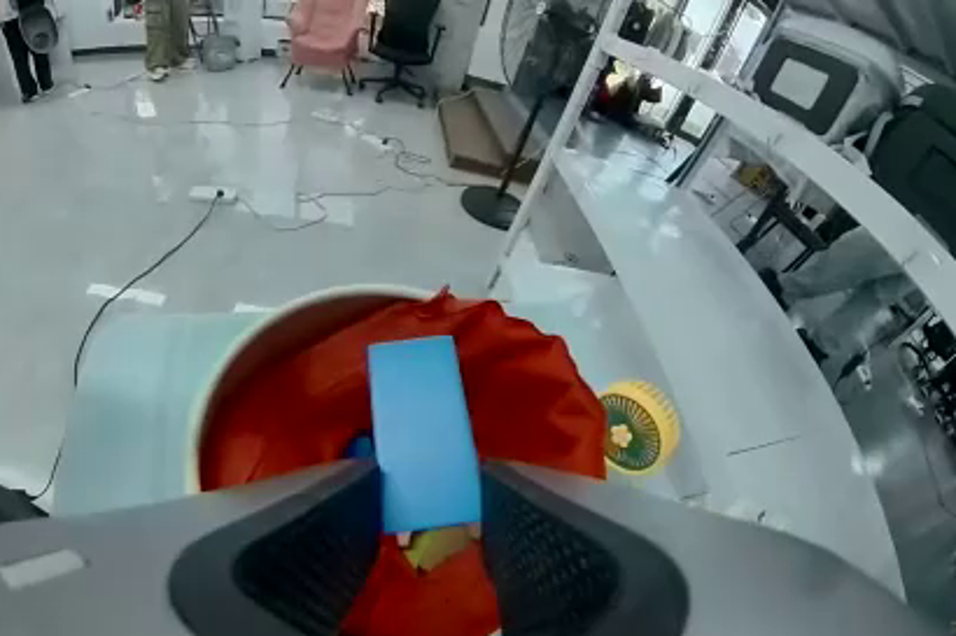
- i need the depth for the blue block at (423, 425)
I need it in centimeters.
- About 11.2 centimeters
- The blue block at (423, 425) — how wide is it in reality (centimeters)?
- About 3.3 centimeters
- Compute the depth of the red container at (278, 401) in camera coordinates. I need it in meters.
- About 0.172 meters
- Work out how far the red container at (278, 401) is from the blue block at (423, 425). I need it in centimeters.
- About 10.2 centimeters
